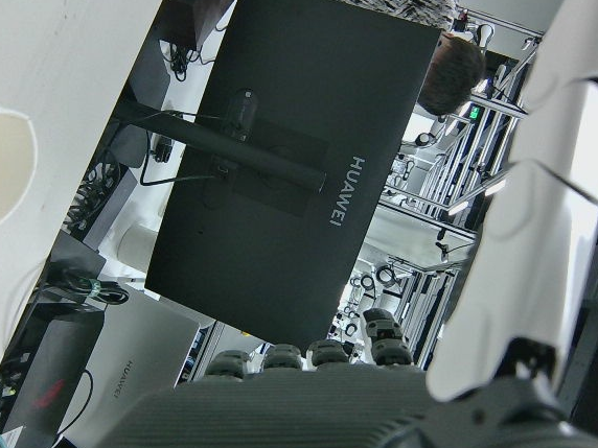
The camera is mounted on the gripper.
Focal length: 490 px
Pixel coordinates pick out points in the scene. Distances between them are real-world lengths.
Query: Tell me how far it is between pixel x=363, y=417 and pixel x=332, y=6.
Result: 74.2 centimeters
Query: Give the depth of pixel x=363, y=417 relative to the camera.
Result: 8.5 centimeters
Query: For this image, determine the depth of pixel x=408, y=369.
Result: 16.2 centimeters
Query: 5.3 centimeters: is pixel x=582, y=279 farther than that from the camera? Yes or no?
Result: yes
Query: I'd like the distance from the camera to pixel x=332, y=6.
Result: 73.3 centimeters
